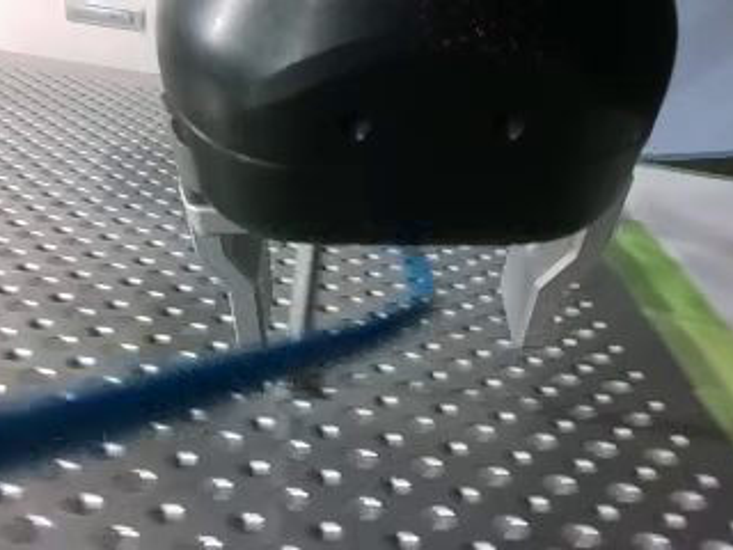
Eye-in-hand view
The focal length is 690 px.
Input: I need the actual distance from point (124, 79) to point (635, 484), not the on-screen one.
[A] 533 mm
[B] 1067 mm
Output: [A]
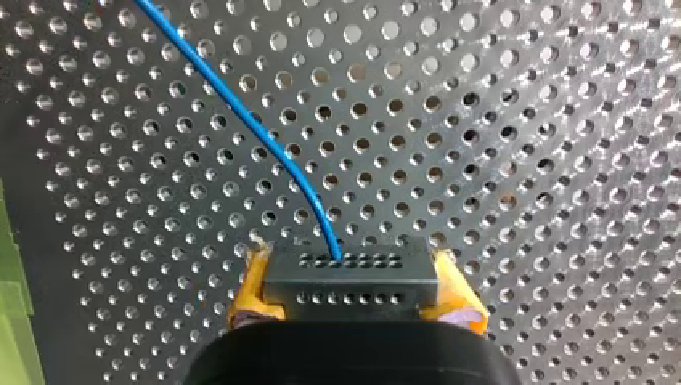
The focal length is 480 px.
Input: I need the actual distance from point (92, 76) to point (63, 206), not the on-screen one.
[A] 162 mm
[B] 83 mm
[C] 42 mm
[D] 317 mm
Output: [B]
